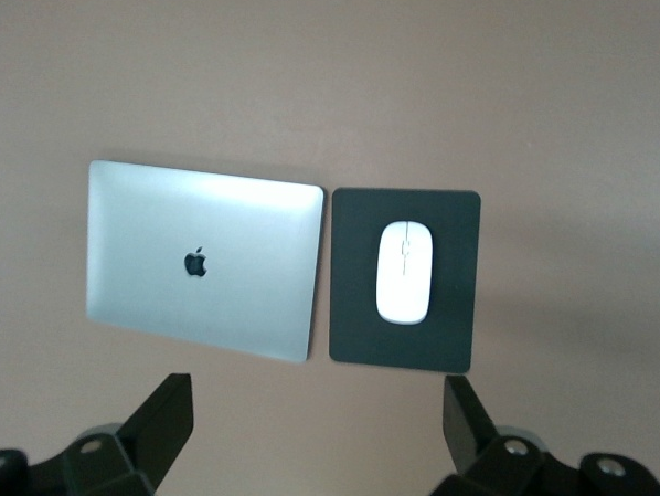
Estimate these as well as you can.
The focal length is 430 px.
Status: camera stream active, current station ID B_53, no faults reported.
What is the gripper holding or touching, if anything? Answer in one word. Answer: Nothing
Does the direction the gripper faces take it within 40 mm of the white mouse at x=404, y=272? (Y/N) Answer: N
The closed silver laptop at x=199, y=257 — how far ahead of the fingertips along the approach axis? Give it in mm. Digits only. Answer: 359
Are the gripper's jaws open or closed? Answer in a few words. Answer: The jaws are open.
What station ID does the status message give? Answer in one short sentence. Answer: The station ID is B_53.
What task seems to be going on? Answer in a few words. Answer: Unclear, perhaps handling computer items
